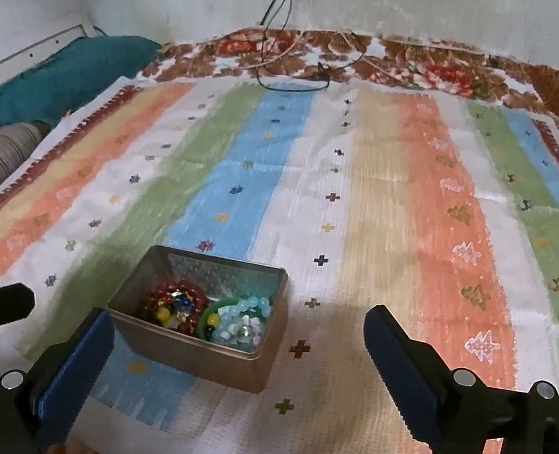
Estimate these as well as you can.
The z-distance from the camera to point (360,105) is 67.5cm.
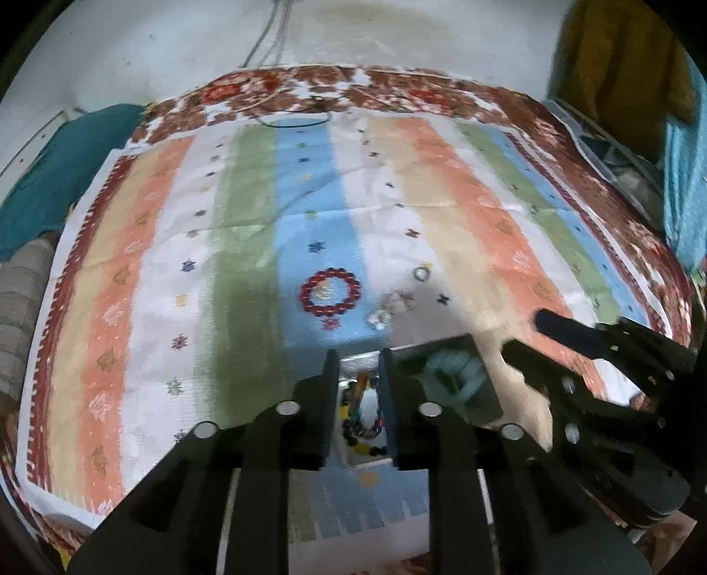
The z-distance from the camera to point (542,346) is 30.9cm.
